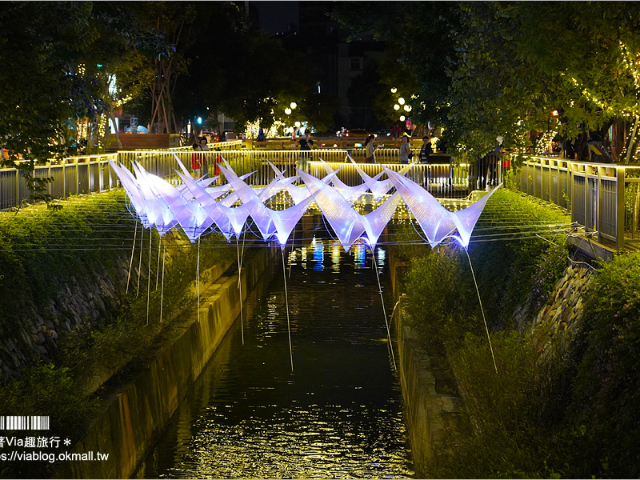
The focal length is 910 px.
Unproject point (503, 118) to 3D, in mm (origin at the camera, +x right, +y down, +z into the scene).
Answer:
(2895, -1923, 14432)

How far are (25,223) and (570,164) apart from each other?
8538 millimetres

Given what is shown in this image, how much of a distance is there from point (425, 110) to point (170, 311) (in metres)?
13.7

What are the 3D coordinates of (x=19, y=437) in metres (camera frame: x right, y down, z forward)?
(-2.83, 1.86, 8.60)

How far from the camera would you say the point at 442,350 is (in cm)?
1340

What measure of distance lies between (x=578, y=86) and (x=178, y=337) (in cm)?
749

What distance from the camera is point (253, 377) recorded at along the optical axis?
16.5 metres

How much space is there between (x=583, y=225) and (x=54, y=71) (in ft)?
23.4

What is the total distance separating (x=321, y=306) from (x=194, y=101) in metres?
27.8

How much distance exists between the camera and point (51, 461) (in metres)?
8.79

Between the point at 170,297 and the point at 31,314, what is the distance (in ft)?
15.5

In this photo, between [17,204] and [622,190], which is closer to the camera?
[622,190]

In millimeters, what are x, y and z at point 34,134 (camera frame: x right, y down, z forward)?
(-3056, -1133, 9763)

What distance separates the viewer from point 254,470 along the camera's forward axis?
38.3ft

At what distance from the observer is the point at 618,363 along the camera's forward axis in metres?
7.51

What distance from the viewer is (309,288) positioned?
26.1 metres

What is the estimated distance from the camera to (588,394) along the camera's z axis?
7.95m

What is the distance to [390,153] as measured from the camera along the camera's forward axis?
37323mm

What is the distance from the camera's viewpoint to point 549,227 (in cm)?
1275

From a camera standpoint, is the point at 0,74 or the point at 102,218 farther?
the point at 102,218

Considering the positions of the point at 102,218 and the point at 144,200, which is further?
the point at 102,218

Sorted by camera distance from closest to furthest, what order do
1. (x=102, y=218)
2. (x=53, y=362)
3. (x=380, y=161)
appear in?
(x=53, y=362) → (x=102, y=218) → (x=380, y=161)

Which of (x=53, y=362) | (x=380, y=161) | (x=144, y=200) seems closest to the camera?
(x=53, y=362)
